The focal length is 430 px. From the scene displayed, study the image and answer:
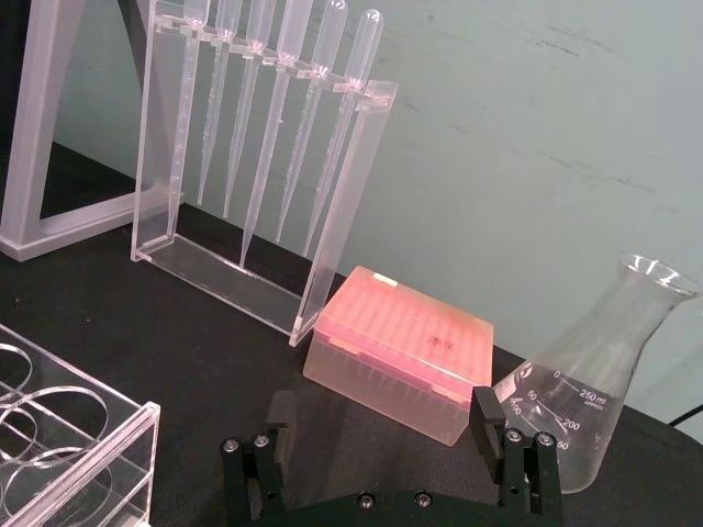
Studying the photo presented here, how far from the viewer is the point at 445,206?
0.673 metres

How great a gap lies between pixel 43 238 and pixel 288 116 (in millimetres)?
455

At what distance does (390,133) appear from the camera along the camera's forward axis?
65.3cm

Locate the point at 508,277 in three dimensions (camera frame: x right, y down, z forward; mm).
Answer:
(249, 20, 684)

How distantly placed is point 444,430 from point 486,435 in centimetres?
13.8

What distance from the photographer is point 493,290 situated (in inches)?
27.65

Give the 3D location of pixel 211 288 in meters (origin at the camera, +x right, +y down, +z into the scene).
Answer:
(-0.110, 0.019, 0.343)

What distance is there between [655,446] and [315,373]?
28.3 centimetres

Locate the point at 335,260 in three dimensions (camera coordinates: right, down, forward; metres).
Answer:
(-0.011, -0.003, 0.326)

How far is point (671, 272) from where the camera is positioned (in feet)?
0.795

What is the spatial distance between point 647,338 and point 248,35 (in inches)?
11.50

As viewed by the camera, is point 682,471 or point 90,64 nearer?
point 682,471

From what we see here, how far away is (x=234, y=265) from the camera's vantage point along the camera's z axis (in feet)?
1.229

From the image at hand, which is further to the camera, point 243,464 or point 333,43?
point 333,43

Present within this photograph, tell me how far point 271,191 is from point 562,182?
1.518 ft

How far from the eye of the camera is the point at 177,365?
0.889ft

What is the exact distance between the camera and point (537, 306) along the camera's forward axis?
68.8 centimetres

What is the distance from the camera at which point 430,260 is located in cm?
72.1

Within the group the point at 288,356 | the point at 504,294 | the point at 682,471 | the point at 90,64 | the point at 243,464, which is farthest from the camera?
the point at 90,64

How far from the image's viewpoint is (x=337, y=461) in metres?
0.246

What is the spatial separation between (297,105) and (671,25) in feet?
1.621

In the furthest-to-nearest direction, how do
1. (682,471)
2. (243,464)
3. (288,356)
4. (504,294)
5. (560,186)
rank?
(504,294)
(560,186)
(682,471)
(288,356)
(243,464)

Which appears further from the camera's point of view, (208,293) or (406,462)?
(208,293)
